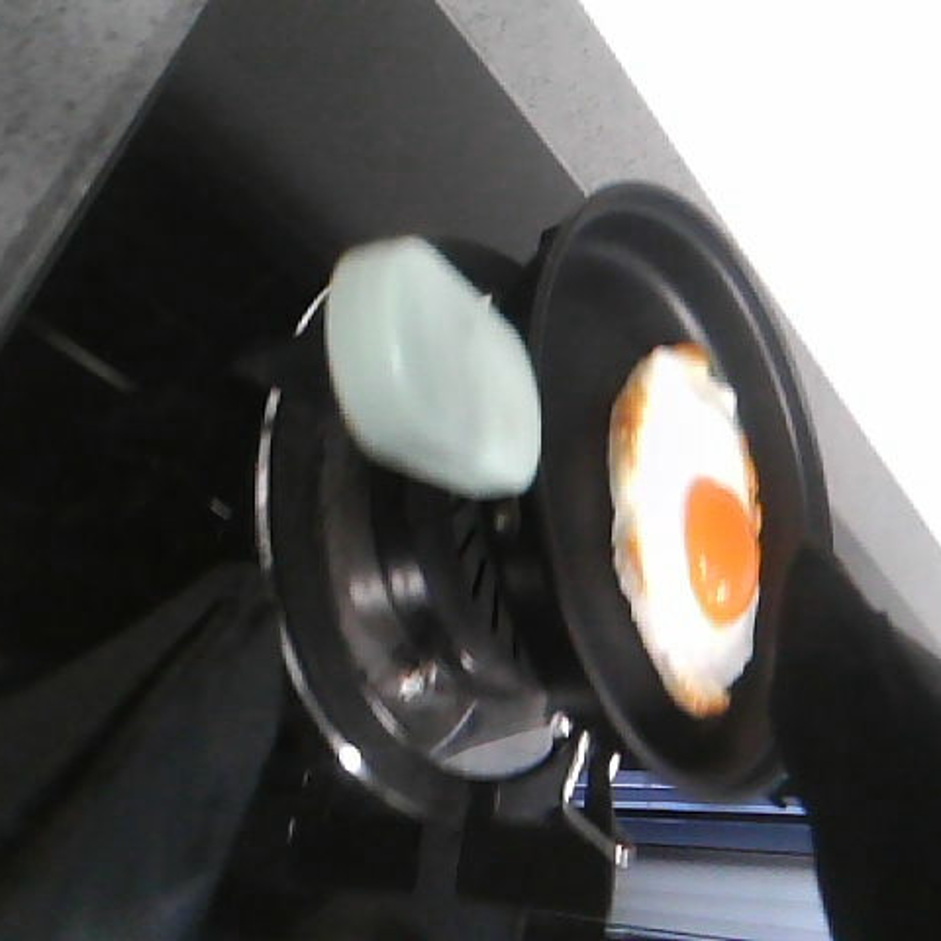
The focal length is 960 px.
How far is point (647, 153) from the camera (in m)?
0.496
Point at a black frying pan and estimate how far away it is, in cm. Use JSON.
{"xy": [638, 273], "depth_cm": 30.4}
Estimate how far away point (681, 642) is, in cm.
26.6
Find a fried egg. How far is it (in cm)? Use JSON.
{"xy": [681, 465], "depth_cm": 28.9}
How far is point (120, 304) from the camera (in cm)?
23.2
